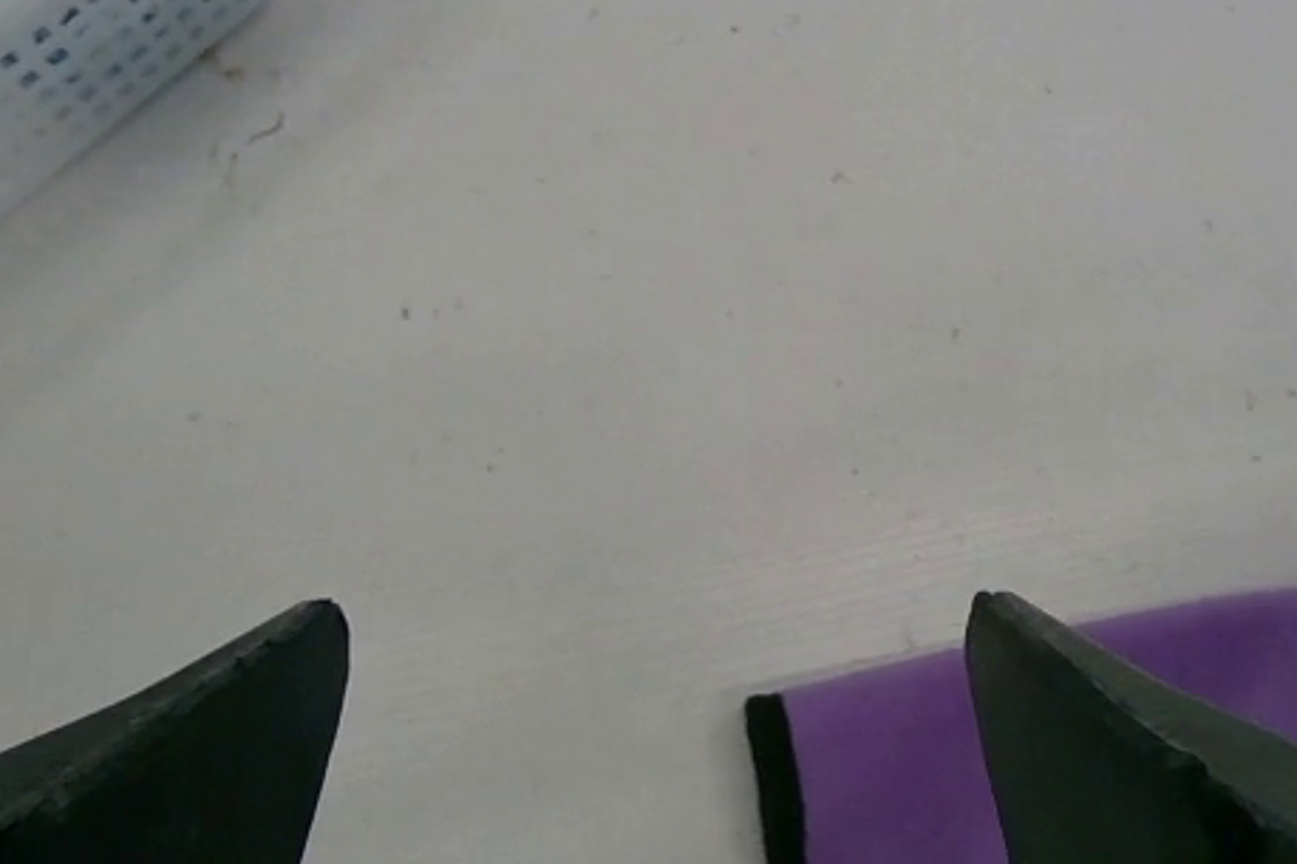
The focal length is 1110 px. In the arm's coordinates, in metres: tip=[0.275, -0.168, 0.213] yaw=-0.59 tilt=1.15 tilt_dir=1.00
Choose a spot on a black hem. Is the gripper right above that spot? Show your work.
Black hem: pixel (768, 726)
Going straight down, the gripper lands at: (699, 707)
Offset right in the picture ~ 0.021 m
Offset up in the picture ~ -0.006 m
Picture right, in the arm's axes = (cos(yaw), sin(yaw)) = (cos(-0.59), sin(-0.59)) = (0.831, -0.556)
Picture up, in the arm's axes = (-sin(yaw), cos(yaw)) = (0.556, 0.831)
Move = offset right * picture right + offset up * picture up = 0.021 * (0.831, -0.556) + (-0.006) * (0.556, 0.831) = (0.014, -0.017) m
Goal = tip + move = (0.275, -0.168) + (0.014, -0.017) = (0.289, -0.185) m
Distance to move = sqrt(0.014**2 + (-0.017)**2) = 0.022 m
Lined up (within 0.02 m)? 0.022 >= 0.02, so no
